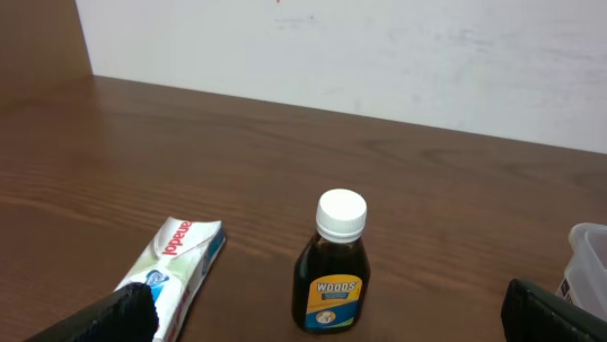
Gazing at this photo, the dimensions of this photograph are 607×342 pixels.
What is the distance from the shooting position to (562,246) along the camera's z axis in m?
0.362

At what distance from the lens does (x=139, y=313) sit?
8.9 centimetres

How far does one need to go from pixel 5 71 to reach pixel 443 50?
0.629m

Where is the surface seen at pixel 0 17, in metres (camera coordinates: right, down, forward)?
(-0.413, -0.210, 0.517)

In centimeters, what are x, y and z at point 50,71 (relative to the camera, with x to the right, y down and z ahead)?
(-40.6, -16.0, 60.4)

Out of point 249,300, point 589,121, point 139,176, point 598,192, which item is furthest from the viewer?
point 589,121

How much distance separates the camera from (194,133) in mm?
520

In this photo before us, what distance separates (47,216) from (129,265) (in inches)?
4.49

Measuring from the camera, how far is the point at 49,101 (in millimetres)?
579

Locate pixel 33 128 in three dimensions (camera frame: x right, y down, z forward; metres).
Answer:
(-0.361, -0.058, 0.504)

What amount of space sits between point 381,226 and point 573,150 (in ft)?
1.309

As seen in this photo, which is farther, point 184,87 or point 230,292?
point 184,87

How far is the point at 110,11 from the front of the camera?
617mm

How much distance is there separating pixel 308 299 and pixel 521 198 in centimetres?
32.5

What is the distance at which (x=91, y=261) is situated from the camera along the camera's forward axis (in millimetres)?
315

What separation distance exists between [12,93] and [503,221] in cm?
68.6

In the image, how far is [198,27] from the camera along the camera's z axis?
59.6 centimetres

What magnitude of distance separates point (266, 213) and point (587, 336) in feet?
1.078

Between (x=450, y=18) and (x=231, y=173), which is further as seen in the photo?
(x=450, y=18)

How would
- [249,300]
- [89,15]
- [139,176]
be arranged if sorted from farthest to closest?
[89,15] > [139,176] > [249,300]

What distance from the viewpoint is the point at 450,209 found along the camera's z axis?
40.5cm

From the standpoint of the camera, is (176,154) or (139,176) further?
(176,154)

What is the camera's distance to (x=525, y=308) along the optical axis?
8.4 centimetres
